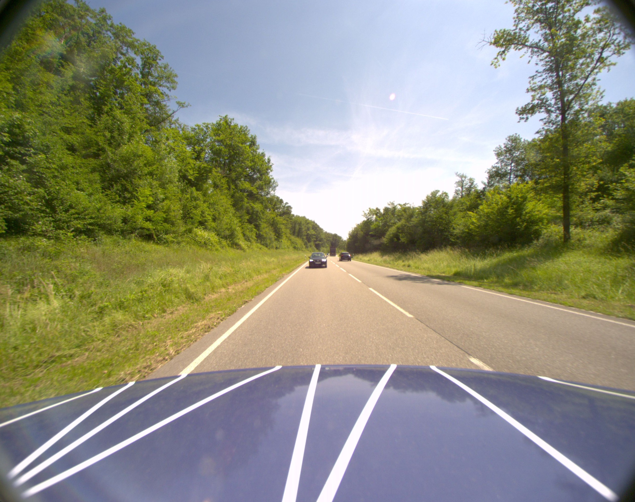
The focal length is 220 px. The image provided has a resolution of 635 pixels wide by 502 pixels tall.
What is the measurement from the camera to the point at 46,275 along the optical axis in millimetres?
6307

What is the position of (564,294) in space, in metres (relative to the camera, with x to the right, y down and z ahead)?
(8.58, 1.44, 7.79)

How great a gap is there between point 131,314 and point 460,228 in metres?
23.9

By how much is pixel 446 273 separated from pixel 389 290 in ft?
25.5

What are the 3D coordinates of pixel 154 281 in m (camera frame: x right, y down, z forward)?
(-5.95, 1.02, 8.10)

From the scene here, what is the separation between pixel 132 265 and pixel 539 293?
16.3 meters

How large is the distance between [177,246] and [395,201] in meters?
45.6

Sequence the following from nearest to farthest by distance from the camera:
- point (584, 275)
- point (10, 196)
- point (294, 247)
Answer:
point (10, 196) < point (584, 275) < point (294, 247)

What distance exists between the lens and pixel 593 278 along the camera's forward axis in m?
8.33

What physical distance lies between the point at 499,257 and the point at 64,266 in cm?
2190

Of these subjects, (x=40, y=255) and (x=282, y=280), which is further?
(x=282, y=280)

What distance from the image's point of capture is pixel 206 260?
15.7 m

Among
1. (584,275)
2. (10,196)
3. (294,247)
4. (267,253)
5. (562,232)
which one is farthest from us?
(294,247)

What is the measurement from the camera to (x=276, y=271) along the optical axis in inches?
754

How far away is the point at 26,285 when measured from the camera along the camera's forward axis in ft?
18.8

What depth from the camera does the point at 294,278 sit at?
14.2 metres

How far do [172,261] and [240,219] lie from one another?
19281mm

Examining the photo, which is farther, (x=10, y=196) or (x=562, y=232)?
(x=562, y=232)

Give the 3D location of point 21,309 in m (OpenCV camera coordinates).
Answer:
(-6.76, 1.28, 5.07)

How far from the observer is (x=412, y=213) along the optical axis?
30.7 metres

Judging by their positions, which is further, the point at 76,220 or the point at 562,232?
the point at 562,232

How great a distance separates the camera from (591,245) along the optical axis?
1181 centimetres

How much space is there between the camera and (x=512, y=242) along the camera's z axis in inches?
648
